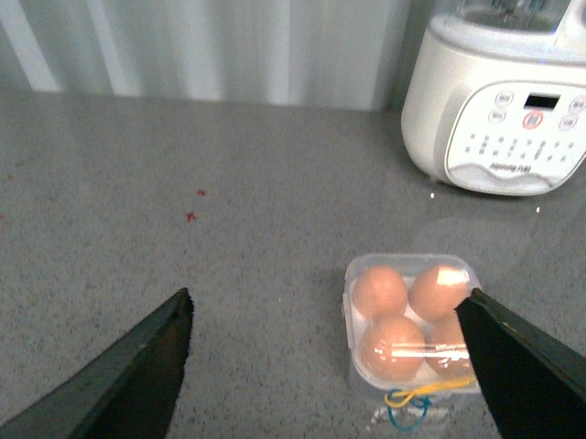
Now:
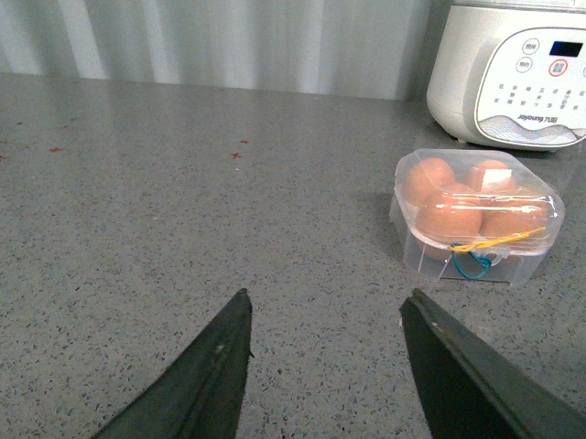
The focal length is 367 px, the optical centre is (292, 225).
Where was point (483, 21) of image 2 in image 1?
[456, 65]
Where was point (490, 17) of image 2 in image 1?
[462, 63]
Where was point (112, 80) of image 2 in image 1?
[65, 94]
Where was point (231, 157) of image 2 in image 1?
[185, 220]
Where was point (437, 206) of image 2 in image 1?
[376, 351]
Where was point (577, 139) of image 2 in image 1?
[550, 188]
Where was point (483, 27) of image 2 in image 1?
[456, 72]
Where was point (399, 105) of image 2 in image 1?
[375, 120]
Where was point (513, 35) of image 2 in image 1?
[485, 87]
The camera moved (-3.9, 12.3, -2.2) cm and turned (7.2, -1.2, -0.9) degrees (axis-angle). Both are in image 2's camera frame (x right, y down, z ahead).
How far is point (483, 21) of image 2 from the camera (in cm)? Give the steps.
Match in image 1: (456, 65)
Lens distortion: small
Corrected for the turn = (456, 65) rotated by (-7.2, 1.2, 0.9) degrees = (460, 119)
Parallax in y = 119 - 21 = 98 px
Pixels from centre = 119 - 225 = -106 px
Depth = (focal length * move down - pixels from centre * move ahead) / parallax = (367 * 12.3 - (-106) * (-2.2)) / 98 = (4514.1 - 233.2) / 98 = 4280.9 / 98 = 43.7 cm
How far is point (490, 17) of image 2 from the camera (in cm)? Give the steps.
Match in image 1: (462, 63)
Lens distortion: small
Corrected for the turn = (462, 63) rotated by (-7.2, 1.2, 0.9) degrees = (466, 117)
Parallax in y = 117 - 17 = 100 px
Pixels from centre = 117 - 225 = -108 px
Depth = (focal length * move down - pixels from centre * move ahead) / parallax = (367 * 12.3 - (-108) * (-2.2)) / 100 = (4514.1 - 237.6) / 100 = 4276.5 / 100 = 42.8 cm
